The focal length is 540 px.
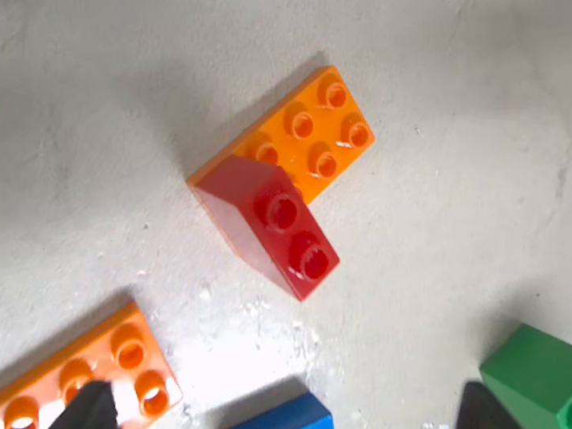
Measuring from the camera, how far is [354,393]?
8.53 inches

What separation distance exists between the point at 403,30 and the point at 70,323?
0.491 feet

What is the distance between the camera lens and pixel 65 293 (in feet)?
0.543

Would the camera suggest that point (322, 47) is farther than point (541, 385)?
No

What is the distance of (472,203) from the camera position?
229 mm

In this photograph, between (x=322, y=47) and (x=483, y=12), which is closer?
(x=322, y=47)

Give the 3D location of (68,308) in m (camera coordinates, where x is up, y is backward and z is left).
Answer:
(-0.024, -0.167, 0.064)

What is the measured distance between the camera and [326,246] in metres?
0.147

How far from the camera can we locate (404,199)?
0.700 feet

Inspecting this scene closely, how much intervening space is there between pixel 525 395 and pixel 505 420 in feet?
0.504

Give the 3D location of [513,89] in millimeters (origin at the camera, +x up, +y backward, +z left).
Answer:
(52, -230, -100)

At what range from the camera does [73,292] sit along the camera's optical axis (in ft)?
0.547

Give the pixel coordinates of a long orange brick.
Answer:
(45, 405)

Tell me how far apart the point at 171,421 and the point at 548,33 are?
215 millimetres

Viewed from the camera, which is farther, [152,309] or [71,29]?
[152,309]

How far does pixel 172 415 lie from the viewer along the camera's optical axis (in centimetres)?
18.7

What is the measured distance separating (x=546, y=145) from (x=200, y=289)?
16.8 cm

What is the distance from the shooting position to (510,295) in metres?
0.246
